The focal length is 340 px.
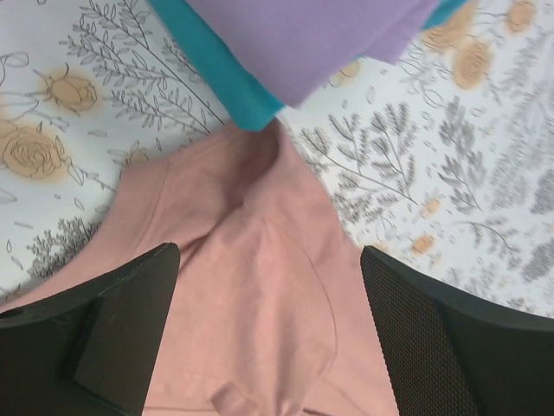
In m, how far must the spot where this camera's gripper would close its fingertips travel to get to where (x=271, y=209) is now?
0.069

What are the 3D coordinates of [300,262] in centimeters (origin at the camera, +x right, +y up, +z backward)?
(2.3, -3.8, -25.2)

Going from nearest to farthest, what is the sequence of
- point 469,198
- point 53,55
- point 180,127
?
point 53,55 < point 180,127 < point 469,198

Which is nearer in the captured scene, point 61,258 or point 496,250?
point 61,258

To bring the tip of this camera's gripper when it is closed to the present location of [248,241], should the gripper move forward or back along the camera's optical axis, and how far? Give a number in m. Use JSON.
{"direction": "forward", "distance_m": 0.072}

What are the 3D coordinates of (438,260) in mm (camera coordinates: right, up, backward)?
(153, -45, -307)

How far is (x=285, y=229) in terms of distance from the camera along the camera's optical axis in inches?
9.03

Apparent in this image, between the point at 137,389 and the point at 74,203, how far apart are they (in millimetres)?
124

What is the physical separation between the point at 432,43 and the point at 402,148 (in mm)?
66

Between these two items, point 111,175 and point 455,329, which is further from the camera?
point 111,175

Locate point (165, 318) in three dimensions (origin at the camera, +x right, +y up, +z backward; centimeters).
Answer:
(-4.1, -4.2, -13.4)

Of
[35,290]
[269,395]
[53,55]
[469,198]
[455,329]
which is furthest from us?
[269,395]

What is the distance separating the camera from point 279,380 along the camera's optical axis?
302mm

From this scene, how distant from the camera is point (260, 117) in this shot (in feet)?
0.551

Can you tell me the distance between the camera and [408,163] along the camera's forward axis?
242 millimetres

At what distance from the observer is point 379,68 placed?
201mm

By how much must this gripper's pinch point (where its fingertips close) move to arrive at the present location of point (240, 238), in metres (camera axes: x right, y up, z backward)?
(-0.018, 0.000, -0.069)

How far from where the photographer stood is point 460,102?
229 millimetres

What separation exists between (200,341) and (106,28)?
0.214 metres

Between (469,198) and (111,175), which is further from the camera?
(469,198)

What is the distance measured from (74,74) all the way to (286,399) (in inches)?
12.00

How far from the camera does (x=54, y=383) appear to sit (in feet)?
0.222

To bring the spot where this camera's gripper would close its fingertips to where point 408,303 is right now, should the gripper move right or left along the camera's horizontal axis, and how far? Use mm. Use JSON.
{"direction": "right", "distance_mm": 42}

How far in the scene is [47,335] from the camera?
6.5cm

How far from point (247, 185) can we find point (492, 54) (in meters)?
0.180

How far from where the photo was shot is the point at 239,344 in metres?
0.271

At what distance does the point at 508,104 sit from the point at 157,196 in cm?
25.1
